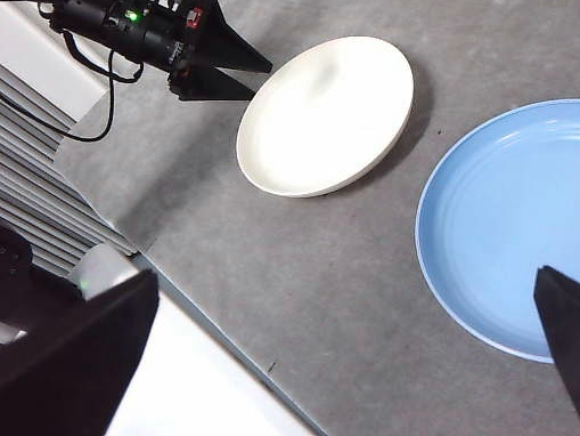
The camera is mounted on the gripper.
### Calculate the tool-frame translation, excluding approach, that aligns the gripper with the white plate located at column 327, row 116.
Move 2.0 cm left and 8.1 cm down.

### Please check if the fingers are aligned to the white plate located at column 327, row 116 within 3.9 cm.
Nope.

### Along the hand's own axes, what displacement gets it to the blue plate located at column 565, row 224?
You'd move 15.6 cm right, 10.3 cm down and 22.2 cm forward.

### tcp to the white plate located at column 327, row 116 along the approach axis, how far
Approx. 41.6 cm.

